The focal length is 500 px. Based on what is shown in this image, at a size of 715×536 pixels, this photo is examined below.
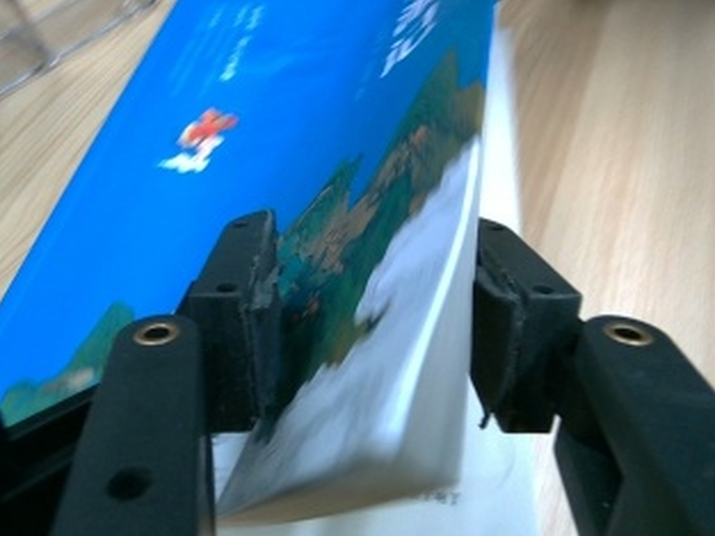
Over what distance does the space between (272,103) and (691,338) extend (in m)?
0.18

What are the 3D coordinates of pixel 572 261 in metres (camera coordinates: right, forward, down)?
(0.084, 0.198, -0.003)

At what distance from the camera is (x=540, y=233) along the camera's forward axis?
0.20 m

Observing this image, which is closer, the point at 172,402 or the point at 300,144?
the point at 172,402

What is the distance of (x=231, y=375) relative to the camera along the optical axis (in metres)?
0.08

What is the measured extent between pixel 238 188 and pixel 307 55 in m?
0.07

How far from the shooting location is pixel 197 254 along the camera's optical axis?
0.17 metres

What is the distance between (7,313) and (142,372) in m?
0.14

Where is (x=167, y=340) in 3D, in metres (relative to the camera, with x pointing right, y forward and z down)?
(-0.027, 0.070, 0.011)

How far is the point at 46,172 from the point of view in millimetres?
221

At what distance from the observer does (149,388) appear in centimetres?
6.1

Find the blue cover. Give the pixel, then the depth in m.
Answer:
[304, 131], 0.190 m

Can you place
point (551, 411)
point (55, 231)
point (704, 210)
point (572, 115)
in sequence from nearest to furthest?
point (551, 411) < point (55, 231) < point (704, 210) < point (572, 115)

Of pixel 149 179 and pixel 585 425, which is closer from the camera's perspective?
pixel 585 425

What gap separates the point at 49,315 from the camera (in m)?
0.17

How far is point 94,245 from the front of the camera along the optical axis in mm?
175

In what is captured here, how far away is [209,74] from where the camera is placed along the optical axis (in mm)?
209
